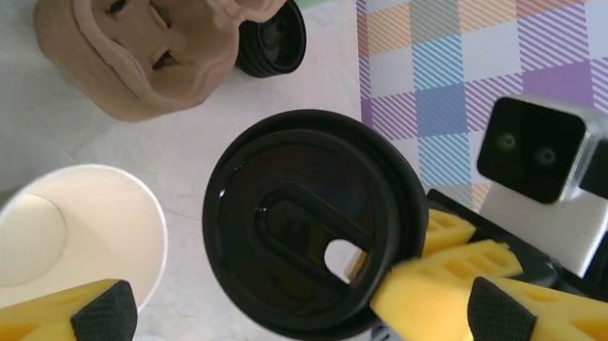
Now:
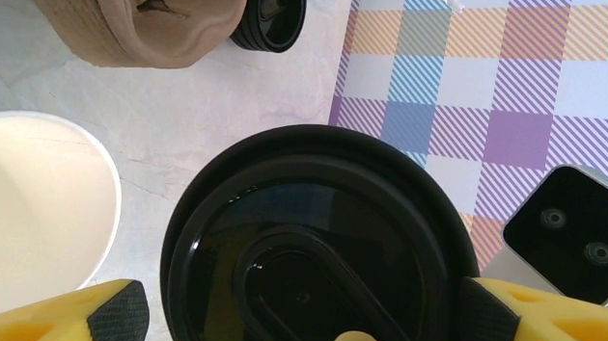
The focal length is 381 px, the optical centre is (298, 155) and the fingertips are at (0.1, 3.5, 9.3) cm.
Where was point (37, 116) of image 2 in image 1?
[86, 167]
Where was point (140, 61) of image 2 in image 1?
[161, 109]
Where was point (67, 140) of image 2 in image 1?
[115, 183]
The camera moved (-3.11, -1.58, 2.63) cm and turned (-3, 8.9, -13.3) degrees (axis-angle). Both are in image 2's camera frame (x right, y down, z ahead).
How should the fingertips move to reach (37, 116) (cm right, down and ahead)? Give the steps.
Same point in image 1: (86, 167)
Lens distortion: small
With the camera's turn undone = (86, 167) rotated by (3, -8.9, 13.3) degrees = (6, 85)
Shift in x = 6 - 37 = -31 px
Pixels from centre = 6 - 298 = -292 px
Depth = (focal length * move right - pixels from centre * move ahead) / shift = (381 * (-3.11) - (-292) * 2.63) / (-31) = (-1184.91 - (-767.96)) / (-31) = -416.95 / (-31) = 13.4 cm
Right of the camera: about -9.4 cm
Down from the camera: about -1.4 cm
Offset = (right, down, depth) - fingertips = (-9.4, -1.4, 13.4) - (0.1, 3.5, 9.3) = (-9.5, -4.9, 4.1) cm
Between the fingers? no
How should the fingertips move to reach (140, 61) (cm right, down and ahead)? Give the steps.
Same point in image 1: (161, 109)
Lens distortion: small
With the camera's turn undone = (161, 109) rotated by (3, -8.9, 13.3) degrees = (107, 45)
Shift in x = 107 - 140 = -33 px
Pixels from centre = 107 - 298 = -191 px
Depth = (focal length * move right - pixels from centre * move ahead) / shift = (381 * (-3.11) - (-191) * 2.63) / (-33) = (-1184.91 - (-502.33)) / (-33) = -682.58 / (-33) = 20.7 cm
Right of the camera = (x - centre x) * depth / focal length = (140 - 298) * 20.7 / 381 = -8.6 cm
Down from the camera = (y - centre y) * depth / focal length = (61 - 155) * 20.7 / 381 = -5.1 cm
Offset = (right, down, depth) - fingertips = (-8.6, -5.1, 20.7) - (0.1, 3.5, 9.3) = (-8.7, -8.6, 11.4) cm
Between the fingers? no
